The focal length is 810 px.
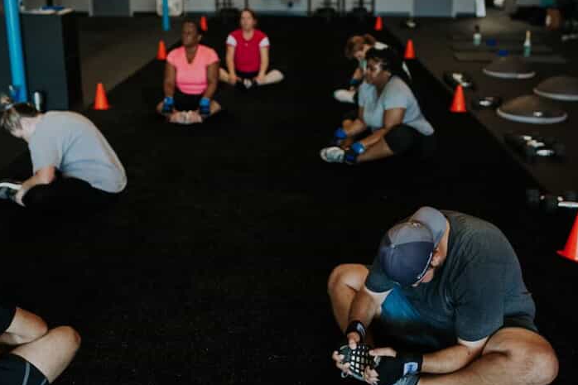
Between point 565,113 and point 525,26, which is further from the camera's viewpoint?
point 525,26

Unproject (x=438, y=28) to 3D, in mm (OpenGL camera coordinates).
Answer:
(2853, 3130, -15513)

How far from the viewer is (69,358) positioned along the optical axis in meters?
2.71

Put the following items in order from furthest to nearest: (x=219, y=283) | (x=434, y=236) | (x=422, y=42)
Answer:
1. (x=422, y=42)
2. (x=219, y=283)
3. (x=434, y=236)

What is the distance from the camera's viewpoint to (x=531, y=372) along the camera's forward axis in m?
2.61

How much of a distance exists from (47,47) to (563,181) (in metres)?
4.51

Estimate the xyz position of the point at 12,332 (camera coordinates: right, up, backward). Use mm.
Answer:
(-862, -437, -2529)

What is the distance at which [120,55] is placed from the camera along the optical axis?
11.4m

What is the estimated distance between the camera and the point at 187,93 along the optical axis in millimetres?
7251

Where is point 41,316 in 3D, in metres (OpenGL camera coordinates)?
(-1.03, -0.52, -3.38)

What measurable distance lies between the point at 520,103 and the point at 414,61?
3.93 m

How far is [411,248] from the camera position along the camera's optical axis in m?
2.39

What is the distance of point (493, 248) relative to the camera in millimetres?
2473

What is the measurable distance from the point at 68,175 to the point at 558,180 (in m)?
3.18

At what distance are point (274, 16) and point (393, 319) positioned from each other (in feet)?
49.9

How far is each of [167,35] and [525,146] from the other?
9.14m

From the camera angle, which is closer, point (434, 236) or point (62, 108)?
point (434, 236)

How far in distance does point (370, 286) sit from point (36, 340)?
1117mm

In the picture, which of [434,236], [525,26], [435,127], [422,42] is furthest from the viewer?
[525,26]

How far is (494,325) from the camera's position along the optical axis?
255 cm

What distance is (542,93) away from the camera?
8457 millimetres

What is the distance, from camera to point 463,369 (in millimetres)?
2635

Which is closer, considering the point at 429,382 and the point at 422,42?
the point at 429,382
